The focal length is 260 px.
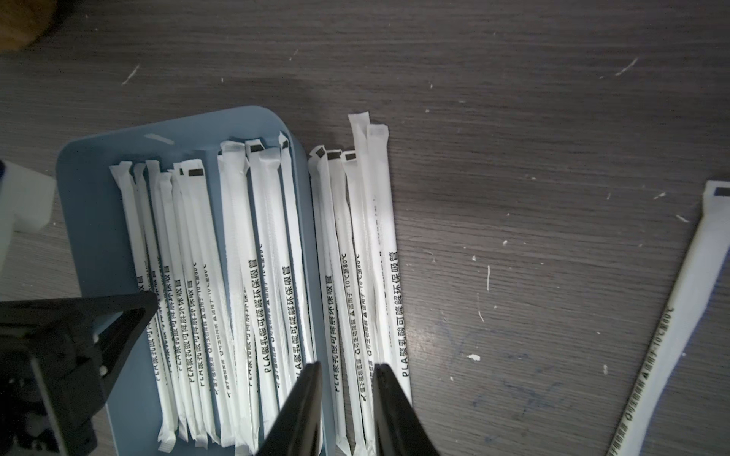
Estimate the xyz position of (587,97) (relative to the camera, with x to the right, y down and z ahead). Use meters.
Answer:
(0.137, -0.072, 0.150)

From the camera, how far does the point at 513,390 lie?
183 millimetres

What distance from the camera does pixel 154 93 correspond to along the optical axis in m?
0.211

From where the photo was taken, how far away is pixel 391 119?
174 mm

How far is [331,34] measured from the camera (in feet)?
0.574

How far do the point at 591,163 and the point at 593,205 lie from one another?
0.023 metres

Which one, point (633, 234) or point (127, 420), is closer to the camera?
point (633, 234)

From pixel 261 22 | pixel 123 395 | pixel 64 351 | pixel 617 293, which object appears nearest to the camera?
pixel 64 351

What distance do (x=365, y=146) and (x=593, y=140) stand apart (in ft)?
0.453

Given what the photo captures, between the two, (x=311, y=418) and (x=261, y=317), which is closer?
(x=311, y=418)

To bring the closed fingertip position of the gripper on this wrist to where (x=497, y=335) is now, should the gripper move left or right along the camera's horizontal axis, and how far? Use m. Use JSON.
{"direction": "right", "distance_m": 0.100}

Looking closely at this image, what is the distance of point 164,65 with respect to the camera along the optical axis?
0.674ft

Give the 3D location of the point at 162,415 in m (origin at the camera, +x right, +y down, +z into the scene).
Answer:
(-0.178, 0.160, 0.235)

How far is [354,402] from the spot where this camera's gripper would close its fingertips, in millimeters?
130

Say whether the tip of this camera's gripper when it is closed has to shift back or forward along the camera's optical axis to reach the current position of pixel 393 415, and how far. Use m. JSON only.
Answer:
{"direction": "back", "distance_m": 0.023}

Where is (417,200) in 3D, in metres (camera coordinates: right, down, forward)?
(0.043, -0.018, 0.178)

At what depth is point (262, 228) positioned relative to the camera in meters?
0.196

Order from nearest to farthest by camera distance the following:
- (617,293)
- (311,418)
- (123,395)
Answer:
(311,418) → (617,293) → (123,395)

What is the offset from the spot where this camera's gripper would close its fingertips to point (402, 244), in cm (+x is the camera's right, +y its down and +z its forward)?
(3.3, -4.0, 8.9)

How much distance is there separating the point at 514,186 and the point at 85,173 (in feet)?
0.998

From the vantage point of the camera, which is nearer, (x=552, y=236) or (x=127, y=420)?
(x=552, y=236)

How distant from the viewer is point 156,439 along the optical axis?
23.0 cm

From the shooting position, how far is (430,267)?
7.19 inches

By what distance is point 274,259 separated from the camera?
199mm

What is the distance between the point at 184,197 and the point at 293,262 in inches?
3.99

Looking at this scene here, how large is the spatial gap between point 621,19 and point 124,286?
38.0 cm

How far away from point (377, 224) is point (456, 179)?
60mm
